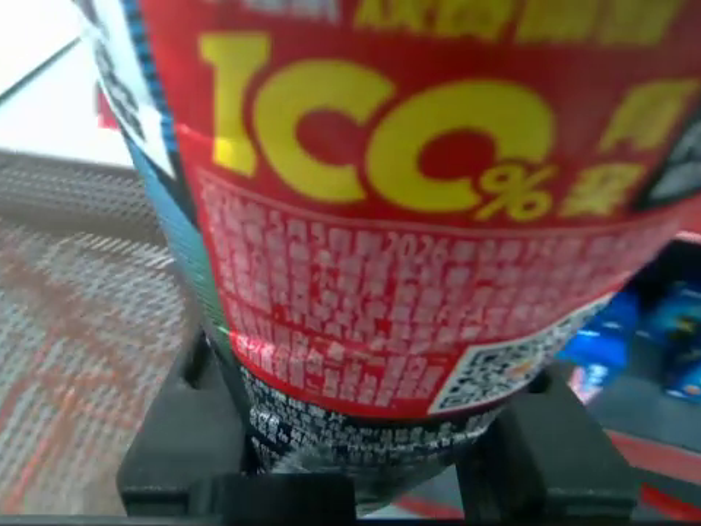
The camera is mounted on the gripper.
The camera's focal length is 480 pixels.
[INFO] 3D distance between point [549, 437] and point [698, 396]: 788 mm.
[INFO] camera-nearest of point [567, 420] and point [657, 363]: Point [567, 420].
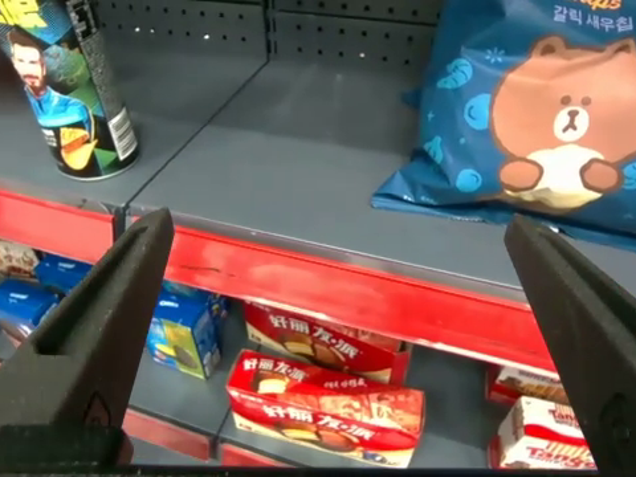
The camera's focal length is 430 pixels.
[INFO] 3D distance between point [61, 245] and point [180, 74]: 224 mm.
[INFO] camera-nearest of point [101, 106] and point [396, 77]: Point [101, 106].
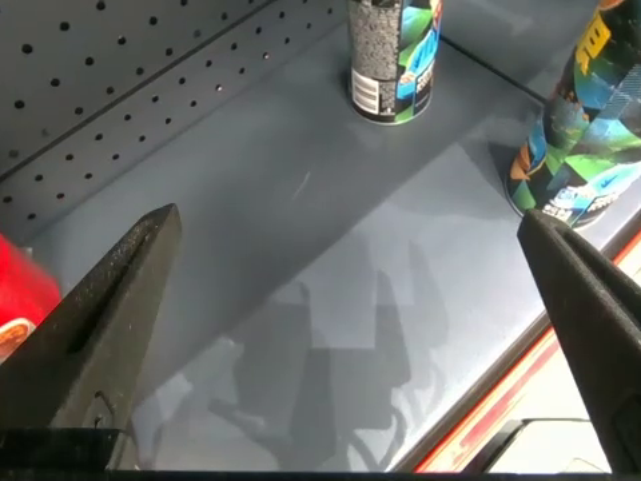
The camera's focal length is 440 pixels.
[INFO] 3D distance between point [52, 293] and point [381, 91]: 261 mm.
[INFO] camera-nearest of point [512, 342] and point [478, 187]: Point [512, 342].
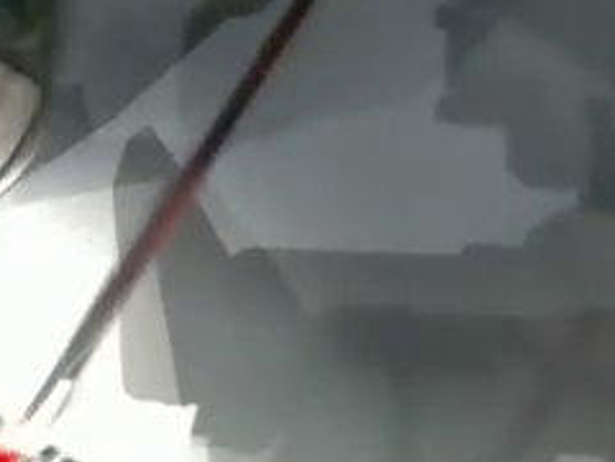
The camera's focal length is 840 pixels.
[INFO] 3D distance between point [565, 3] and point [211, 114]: 83 mm.
